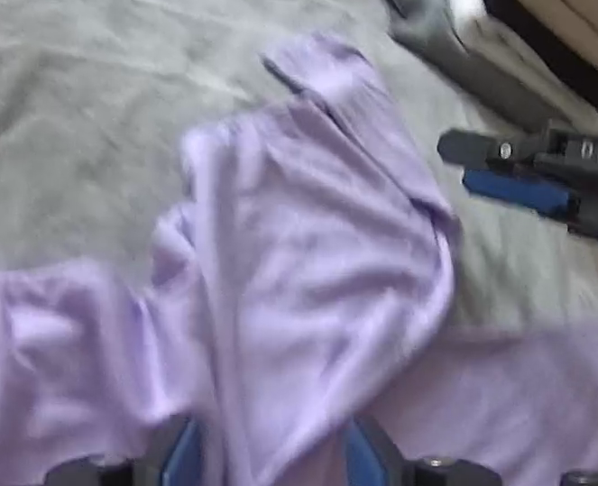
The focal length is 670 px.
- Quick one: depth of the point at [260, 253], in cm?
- 23.5 centimeters
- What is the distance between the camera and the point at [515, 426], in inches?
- 11.4 inches
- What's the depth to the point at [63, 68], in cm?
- 24.2 centimeters
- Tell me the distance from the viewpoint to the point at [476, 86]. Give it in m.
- 0.540 meters
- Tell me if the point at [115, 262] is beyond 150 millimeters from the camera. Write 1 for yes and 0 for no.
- 1
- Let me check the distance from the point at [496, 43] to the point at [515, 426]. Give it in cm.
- 35.1 centimeters
